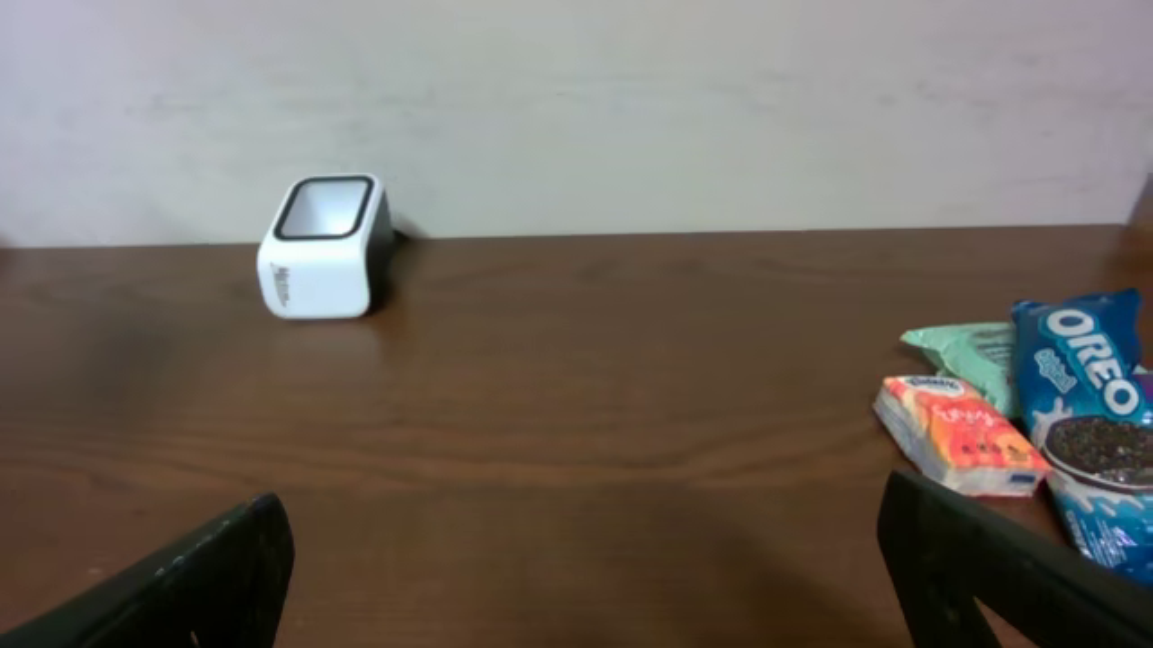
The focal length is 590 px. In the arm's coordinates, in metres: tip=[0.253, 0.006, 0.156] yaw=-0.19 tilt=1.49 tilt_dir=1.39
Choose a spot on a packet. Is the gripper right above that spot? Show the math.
Packet: pixel (1087, 411)
Going straight down, the gripper lands: below the picture
Gap right in the picture ≈ 0.263 m
Gap up in the picture ≈ 0.178 m
Picture right, in the arm's axes = (cos(yaw), sin(yaw)) = (cos(-0.19), sin(-0.19)) = (0.982, -0.189)
Picture up, in the arm's axes = (-sin(yaw), cos(yaw)) = (0.189, 0.982)
Move = gap right × picture right + gap up × picture up = 0.263 × (0.982, -0.189) + 0.178 × (0.189, 0.982) = (0.292, 0.125) m
New position = tip + move = (0.253, 0.006) + (0.292, 0.125) = (0.545, 0.131) m
Distance to move = √(0.292² + 0.125²) = 0.318 m
Lined up (within 0.02 m)? 0.318 ≥ 0.02, so no
